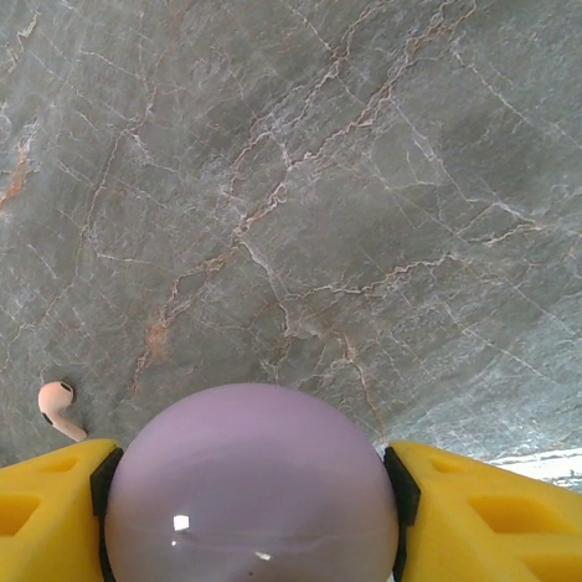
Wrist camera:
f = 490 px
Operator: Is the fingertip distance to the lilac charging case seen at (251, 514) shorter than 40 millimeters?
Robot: yes
